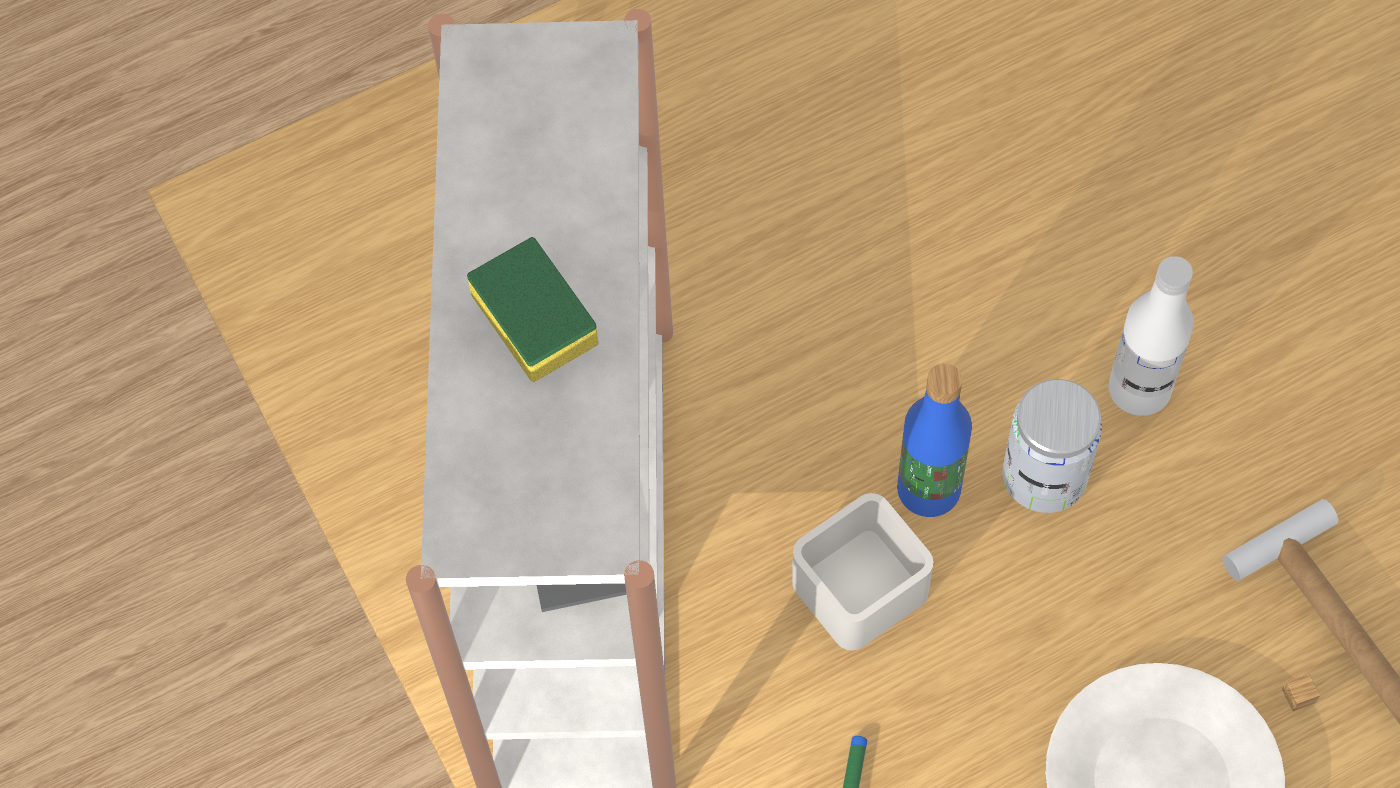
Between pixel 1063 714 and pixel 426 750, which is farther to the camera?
pixel 426 750

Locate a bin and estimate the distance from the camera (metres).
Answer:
(861,571), 2.345 metres

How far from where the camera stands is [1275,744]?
224.2 centimetres

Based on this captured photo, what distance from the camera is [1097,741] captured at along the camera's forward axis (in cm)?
226.5

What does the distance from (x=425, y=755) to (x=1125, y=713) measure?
1.073 m

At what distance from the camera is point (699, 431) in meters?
2.414

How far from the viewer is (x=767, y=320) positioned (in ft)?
8.082

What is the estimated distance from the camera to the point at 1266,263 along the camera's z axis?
2478 millimetres

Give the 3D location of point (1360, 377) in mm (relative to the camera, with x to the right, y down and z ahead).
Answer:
(629, -16, 2422)

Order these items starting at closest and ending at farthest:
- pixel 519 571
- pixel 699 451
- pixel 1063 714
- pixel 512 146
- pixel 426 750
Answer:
1. pixel 519 571
2. pixel 512 146
3. pixel 1063 714
4. pixel 699 451
5. pixel 426 750

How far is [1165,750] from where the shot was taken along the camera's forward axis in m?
2.263

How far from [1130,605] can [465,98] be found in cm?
80.4

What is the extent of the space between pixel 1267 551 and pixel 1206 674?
134 millimetres

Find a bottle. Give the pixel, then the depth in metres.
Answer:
(935, 446), 2.238 metres

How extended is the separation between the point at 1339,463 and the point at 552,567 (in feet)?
3.042

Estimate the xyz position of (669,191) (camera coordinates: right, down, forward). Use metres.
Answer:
(-0.030, -0.201, 2.529)

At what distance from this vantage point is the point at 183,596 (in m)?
3.160

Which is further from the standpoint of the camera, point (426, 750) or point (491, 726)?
point (426, 750)

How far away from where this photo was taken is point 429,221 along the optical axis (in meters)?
2.520
